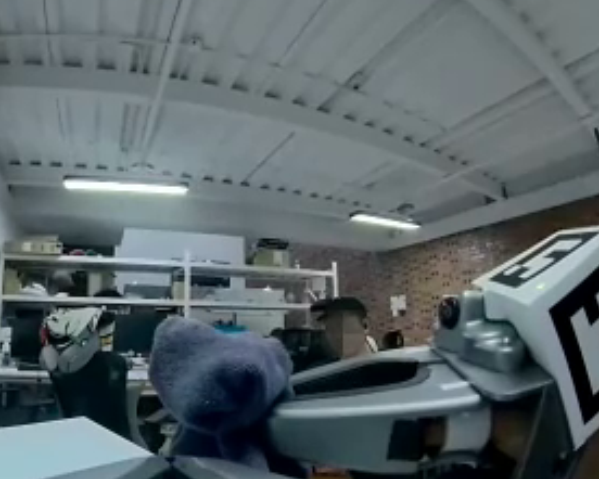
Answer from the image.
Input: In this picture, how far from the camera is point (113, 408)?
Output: Roughly 1.27 m.
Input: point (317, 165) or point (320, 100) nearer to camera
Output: I'd say point (320, 100).
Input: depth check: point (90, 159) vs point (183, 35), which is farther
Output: The more distant is point (90, 159).
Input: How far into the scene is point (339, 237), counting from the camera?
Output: Depth: 5.11 m.
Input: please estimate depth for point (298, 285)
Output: That's 4.73 m.
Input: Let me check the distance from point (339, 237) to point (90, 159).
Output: Around 3.55 m.
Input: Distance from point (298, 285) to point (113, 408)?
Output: About 3.57 m apart.
